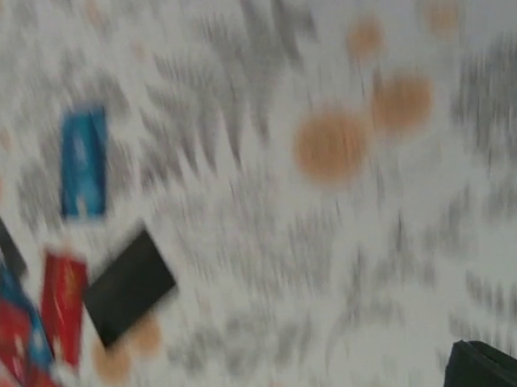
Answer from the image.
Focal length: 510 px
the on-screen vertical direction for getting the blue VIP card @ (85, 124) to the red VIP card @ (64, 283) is down
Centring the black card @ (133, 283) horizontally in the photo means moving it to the right.
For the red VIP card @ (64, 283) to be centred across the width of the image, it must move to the right.
